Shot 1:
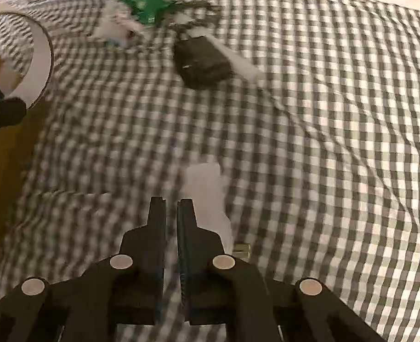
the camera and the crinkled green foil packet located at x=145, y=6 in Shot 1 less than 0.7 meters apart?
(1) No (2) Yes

(2) Yes

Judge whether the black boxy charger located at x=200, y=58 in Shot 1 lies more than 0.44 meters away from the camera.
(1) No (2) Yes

(1) No

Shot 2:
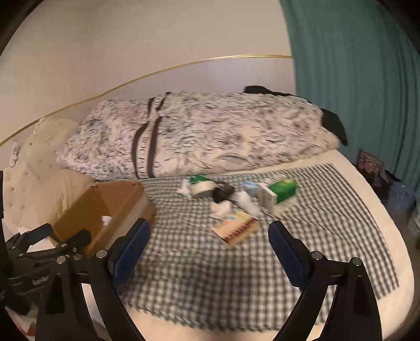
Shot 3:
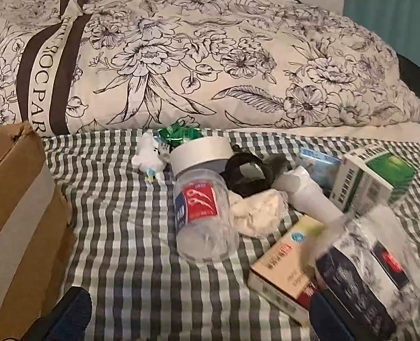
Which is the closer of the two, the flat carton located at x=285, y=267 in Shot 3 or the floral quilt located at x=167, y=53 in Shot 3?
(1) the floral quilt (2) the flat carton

(2) the flat carton

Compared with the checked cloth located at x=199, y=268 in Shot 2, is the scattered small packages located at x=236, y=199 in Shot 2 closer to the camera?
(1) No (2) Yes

(1) No

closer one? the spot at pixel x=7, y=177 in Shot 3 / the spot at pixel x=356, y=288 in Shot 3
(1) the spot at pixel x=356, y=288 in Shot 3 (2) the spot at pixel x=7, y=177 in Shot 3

(2) the spot at pixel x=7, y=177 in Shot 3

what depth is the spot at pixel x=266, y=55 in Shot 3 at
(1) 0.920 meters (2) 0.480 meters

(2) 0.480 meters

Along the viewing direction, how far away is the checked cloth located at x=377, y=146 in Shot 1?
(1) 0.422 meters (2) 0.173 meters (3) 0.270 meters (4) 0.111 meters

(3) 0.270 meters

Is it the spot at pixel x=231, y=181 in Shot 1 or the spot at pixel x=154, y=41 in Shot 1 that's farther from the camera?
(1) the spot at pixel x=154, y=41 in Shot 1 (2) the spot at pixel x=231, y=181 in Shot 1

(1) the spot at pixel x=154, y=41 in Shot 1

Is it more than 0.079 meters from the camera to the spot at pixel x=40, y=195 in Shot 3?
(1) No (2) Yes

(2) Yes

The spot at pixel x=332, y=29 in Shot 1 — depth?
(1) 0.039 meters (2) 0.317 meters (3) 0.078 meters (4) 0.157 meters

(2) 0.317 meters

